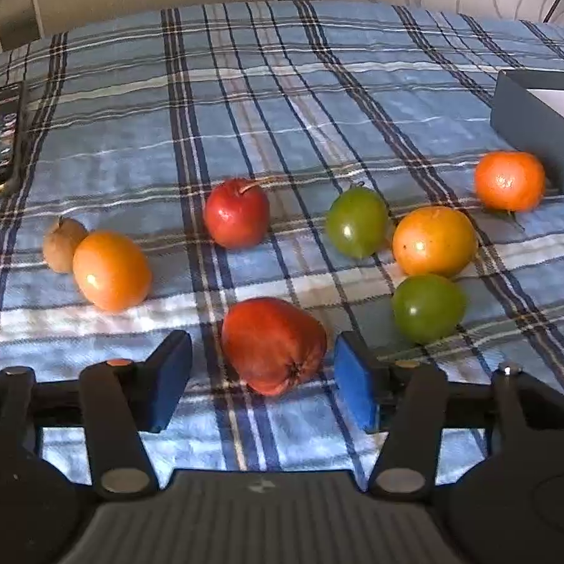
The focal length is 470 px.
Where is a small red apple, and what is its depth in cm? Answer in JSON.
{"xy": [236, 213], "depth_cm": 19.8}
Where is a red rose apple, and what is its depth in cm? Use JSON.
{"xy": [273, 344], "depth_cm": 14.3}
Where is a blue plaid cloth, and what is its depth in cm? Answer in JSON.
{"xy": [297, 92], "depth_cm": 32.5}
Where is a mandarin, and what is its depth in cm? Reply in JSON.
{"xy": [509, 180], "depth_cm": 20.8}
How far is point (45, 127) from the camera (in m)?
0.302
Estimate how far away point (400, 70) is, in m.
0.359
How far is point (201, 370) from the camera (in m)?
0.166
